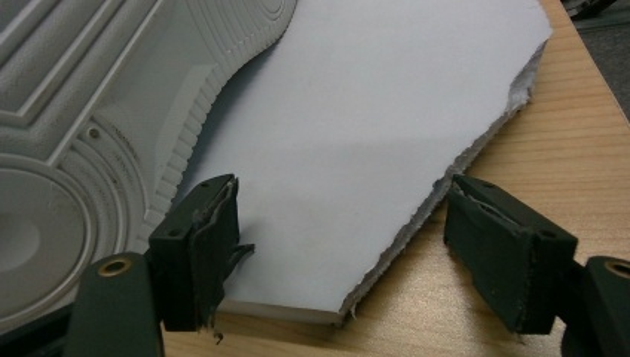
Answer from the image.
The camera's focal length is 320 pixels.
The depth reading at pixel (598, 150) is 11cm.
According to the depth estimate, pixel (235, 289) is 10cm from the camera.
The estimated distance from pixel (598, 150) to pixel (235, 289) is 13cm.
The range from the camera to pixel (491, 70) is 12cm.
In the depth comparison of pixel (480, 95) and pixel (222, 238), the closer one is pixel (222, 238).
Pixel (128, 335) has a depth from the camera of 5cm.
